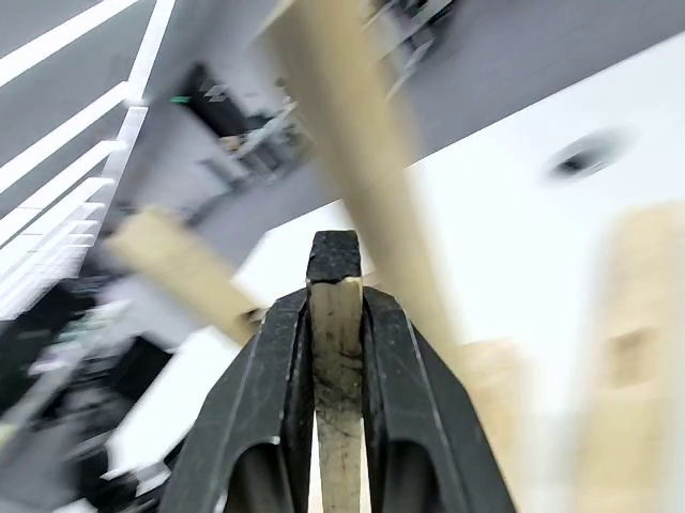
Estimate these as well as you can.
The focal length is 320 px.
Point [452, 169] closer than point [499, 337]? No
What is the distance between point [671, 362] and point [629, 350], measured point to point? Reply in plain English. I get 0.8 inches.
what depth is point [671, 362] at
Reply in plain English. The depth is 6.9 inches.
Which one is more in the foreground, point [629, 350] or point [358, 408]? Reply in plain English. Point [358, 408] is closer to the camera.
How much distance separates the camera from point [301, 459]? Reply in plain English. Around 2.5 inches.
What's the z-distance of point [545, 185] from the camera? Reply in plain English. Around 12.5 inches.
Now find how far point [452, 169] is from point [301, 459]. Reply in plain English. I'd say 17.7 inches.
